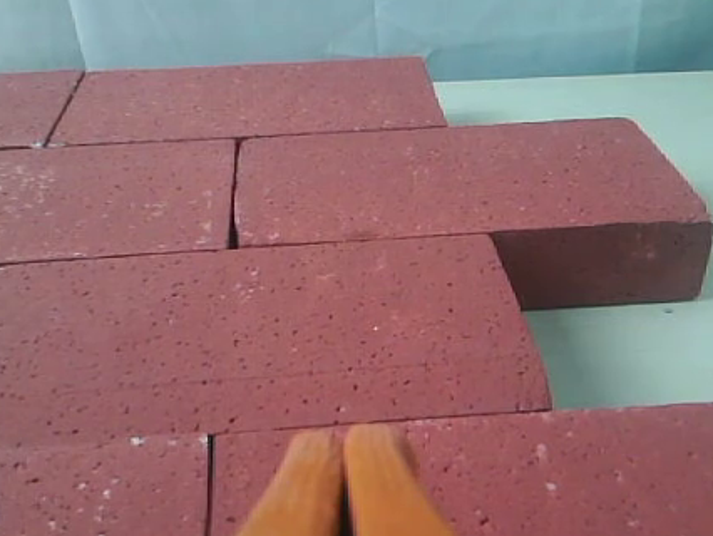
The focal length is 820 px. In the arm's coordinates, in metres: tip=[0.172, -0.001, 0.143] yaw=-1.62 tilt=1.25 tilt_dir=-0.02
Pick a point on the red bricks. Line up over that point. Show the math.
Red bricks: at (236, 332)
Going straight down, the gripper lands: below the image
Offset right in the image ≈ -0.053 m
Offset up in the image ≈ 0.175 m
Image right, in the arm's axes = (cos(yaw), sin(yaw)) = (cos(-1.62), sin(-1.62)) = (-0.049, -0.999)
Image up, in the arm's axes = (-sin(yaw), cos(yaw)) = (0.999, -0.049)
Move = offset right × image right + offset up × image up = -0.053 × (-0.049, -0.999) + 0.175 × (0.999, -0.049) = (0.177, 0.044) m
New position = tip + move = (0.172, -0.001) + (0.177, 0.044) = (0.349, 0.043) m
Length of the move = √(0.177² + 0.044²) = 0.182 m
Lined up before moving (within 0.02 m)? 0.182 ≥ 0.02, so no
